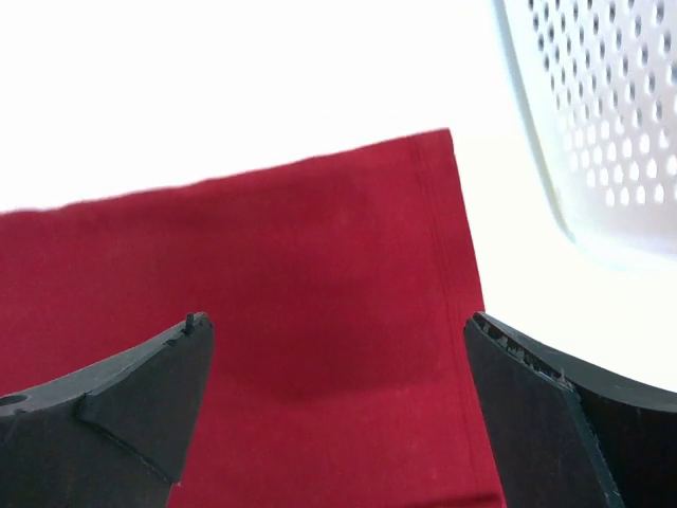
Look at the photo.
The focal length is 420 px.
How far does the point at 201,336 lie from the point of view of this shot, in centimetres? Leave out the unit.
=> 13.5
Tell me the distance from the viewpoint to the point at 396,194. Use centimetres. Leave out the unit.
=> 25.0
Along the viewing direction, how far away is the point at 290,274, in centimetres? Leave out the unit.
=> 25.2
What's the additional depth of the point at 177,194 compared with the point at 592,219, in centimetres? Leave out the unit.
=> 3.3
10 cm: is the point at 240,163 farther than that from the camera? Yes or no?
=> yes
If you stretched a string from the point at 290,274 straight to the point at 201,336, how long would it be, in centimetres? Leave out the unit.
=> 11.9
